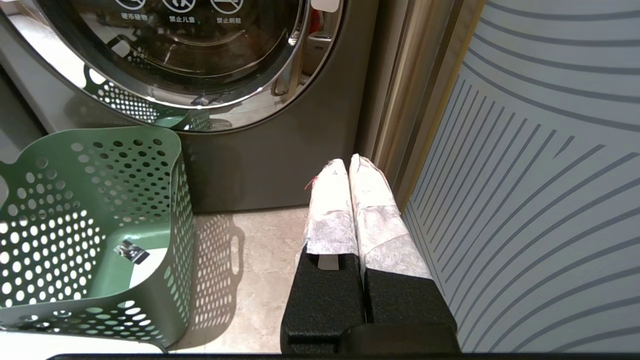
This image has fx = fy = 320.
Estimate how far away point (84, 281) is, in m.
0.699
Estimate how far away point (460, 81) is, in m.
0.277
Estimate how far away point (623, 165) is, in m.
0.150
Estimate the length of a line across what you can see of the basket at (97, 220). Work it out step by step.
Actual size ≈ 39.1 cm
Edge pixels: (97, 128), (97, 337)
Size in pixels = 337 - 128 = 209 px
